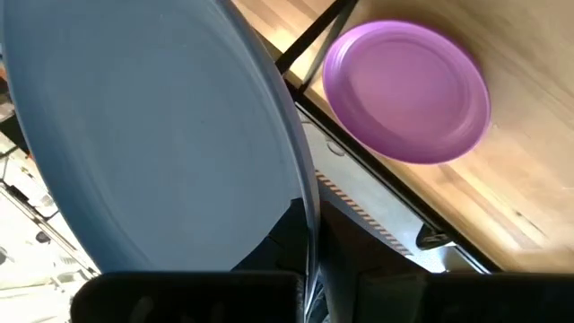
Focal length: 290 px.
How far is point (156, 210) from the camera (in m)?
0.174
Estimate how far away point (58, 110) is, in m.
0.168
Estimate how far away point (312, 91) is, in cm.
46.0
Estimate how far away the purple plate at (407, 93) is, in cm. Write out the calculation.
Physical size ≈ 19.0 cm
Edges: (327, 53), (484, 131)
Size in pixels = √((484 - 327)² + (131 - 53)²) = 175 px
Depth = focal length × physical size / size in pixels = 290 × 19.0 / 175 = 31.5 cm
